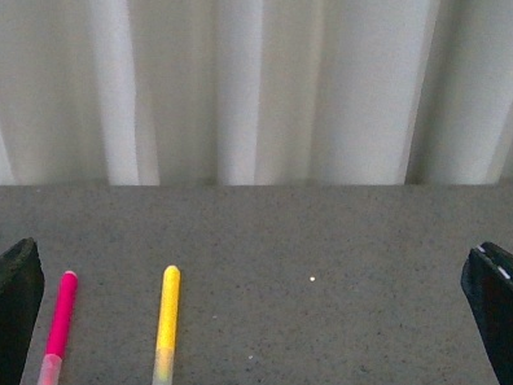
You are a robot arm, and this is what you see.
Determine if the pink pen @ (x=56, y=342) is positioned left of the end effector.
yes
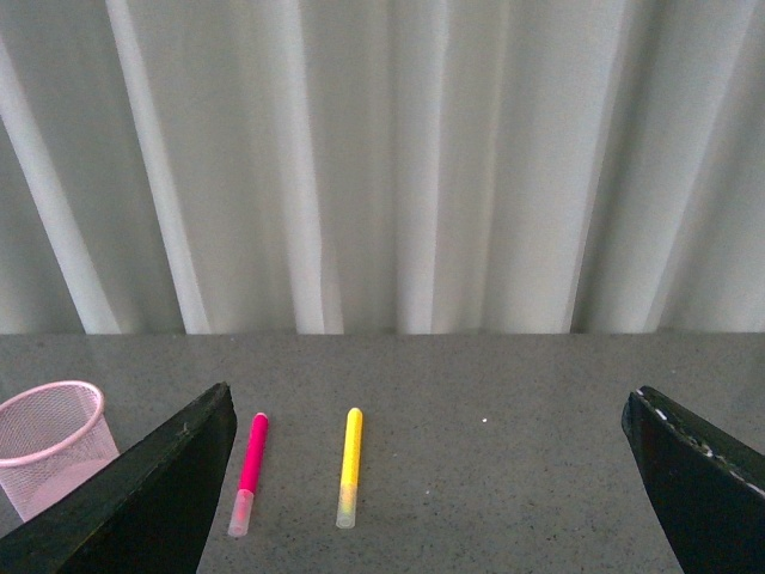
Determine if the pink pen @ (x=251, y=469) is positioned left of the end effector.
yes
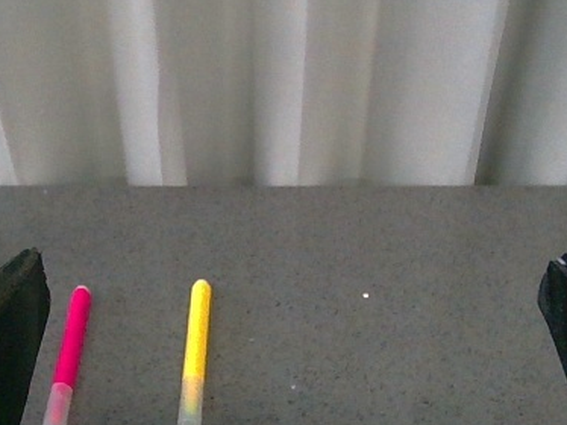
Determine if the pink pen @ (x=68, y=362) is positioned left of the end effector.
yes
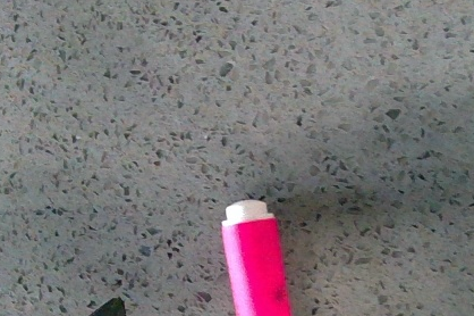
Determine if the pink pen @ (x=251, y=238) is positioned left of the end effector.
yes
